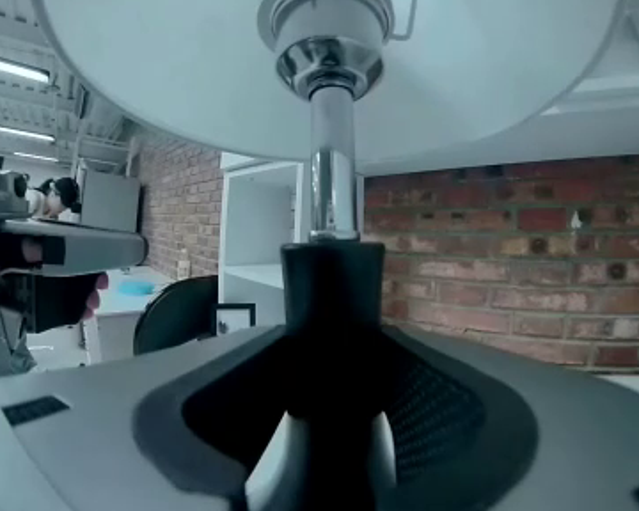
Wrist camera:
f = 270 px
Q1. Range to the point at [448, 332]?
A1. about 0.613 metres

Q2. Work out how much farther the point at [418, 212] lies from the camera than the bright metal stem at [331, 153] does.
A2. about 0.546 metres

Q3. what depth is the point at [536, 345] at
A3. about 0.482 metres

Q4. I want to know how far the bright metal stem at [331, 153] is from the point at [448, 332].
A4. about 0.644 metres

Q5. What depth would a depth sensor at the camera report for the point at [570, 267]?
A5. about 0.428 metres

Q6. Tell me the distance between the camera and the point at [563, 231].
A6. about 0.430 metres

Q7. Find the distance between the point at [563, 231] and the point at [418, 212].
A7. about 0.337 metres

